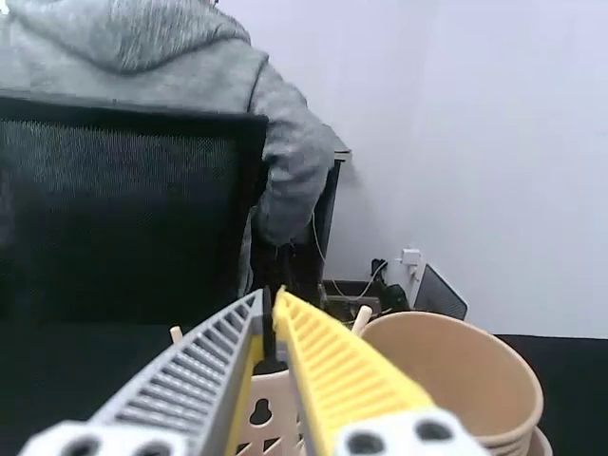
Q: distance between the surface at x=452, y=87 and the surface at x=482, y=44? roughly 0.16 metres
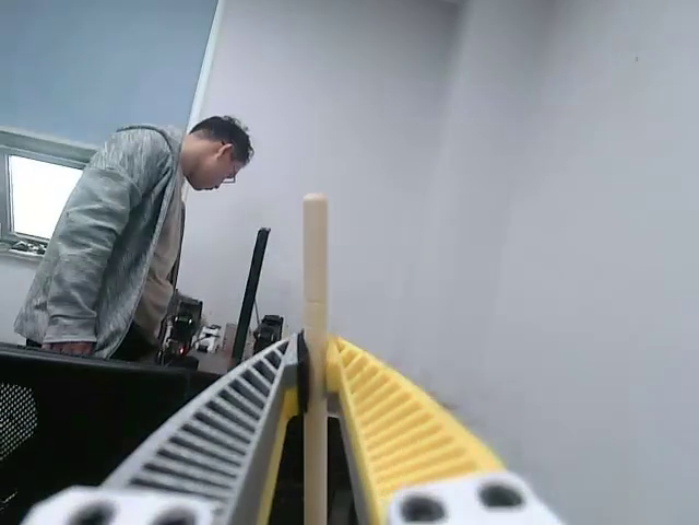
Q: distance between the surface at x=685, y=148 and the surface at x=570, y=89? roughly 0.41 metres
